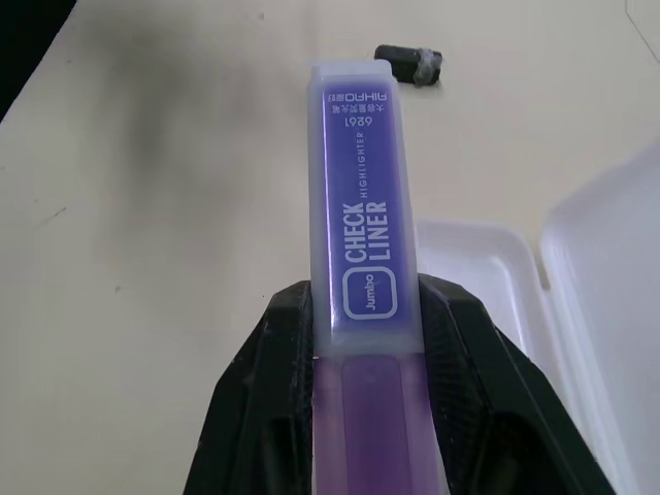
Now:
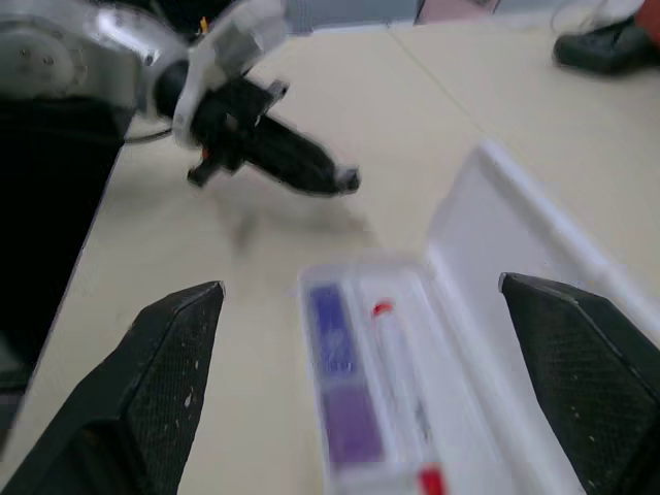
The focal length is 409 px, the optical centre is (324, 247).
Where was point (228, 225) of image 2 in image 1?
[226, 99]
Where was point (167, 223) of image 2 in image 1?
[134, 73]
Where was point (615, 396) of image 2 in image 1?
on the gripper
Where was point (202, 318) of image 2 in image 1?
on the gripper
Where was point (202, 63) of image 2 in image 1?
out of view
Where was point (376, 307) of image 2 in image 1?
hidden
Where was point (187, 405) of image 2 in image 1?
on the gripper
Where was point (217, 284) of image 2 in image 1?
on the gripper
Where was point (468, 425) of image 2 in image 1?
out of view
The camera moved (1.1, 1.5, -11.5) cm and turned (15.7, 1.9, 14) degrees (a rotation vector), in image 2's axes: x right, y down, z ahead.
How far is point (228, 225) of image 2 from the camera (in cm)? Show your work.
Match in image 1: (226, 99)
Lens distortion: small
Without the rotation = (226, 99) rotated by (-15.7, -1.9, -14) degrees = (198, 243)
Parallax in x = 198 - 228 = -30 px
Pixels from centre = 198 - 324 = -126 px
Depth = (focal length * move right - pixels from centre * move ahead) / parallax = (409 * 1.1 - (-126) * (-11.5)) / (-30) = (449.9 - 1449) / (-30) = -999.1 / (-30) = 33.3 cm
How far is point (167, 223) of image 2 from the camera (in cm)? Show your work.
Match in image 1: (134, 73)
Lens distortion: small
Without the rotation = (134, 73) rotated by (-15.7, -1.9, -14) degrees = (107, 241)
Parallax in x = 107 - 167 = -60 px
Pixels from centre = 107 - 324 = -217 px
Depth = (focal length * move right - pixels from centre * move ahead) / parallax = (409 * 1.1 - (-217) * (-11.5)) / (-60) = (449.9 - 2495.5) / (-60) = -2045.6 / (-60) = 34.1 cm
